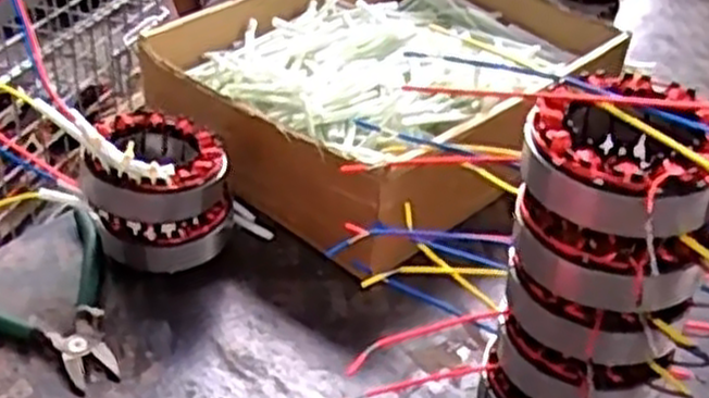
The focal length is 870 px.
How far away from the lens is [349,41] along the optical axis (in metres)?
0.653

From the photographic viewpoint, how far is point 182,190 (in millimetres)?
508

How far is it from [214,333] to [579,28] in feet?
1.381

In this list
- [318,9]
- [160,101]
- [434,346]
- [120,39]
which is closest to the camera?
[434,346]

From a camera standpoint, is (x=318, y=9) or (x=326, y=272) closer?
(x=326, y=272)

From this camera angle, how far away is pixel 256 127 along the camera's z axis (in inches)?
21.85

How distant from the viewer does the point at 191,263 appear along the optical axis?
551 mm

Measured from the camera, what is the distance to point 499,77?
0.646 metres

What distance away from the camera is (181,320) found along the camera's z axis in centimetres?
52.5

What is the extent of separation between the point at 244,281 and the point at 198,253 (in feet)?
0.112

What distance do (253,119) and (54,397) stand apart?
0.674 ft

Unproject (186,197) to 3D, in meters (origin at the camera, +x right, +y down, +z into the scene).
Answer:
(-0.100, -0.001, 0.514)

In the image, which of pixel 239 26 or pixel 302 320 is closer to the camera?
pixel 302 320

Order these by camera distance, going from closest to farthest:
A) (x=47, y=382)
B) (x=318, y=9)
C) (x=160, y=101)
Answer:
(x=47, y=382)
(x=160, y=101)
(x=318, y=9)

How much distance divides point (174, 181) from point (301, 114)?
106mm

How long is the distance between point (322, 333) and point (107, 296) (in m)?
0.134

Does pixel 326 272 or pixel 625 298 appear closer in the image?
pixel 625 298

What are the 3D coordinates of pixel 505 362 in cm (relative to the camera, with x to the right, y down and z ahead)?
(7.9, 8.6, 46.3)

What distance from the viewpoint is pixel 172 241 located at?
536 mm

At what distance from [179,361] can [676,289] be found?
0.897 feet

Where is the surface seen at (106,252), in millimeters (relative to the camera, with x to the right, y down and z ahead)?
(-160, 35, 554)

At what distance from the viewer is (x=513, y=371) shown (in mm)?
458

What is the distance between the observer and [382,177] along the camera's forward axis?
514 mm
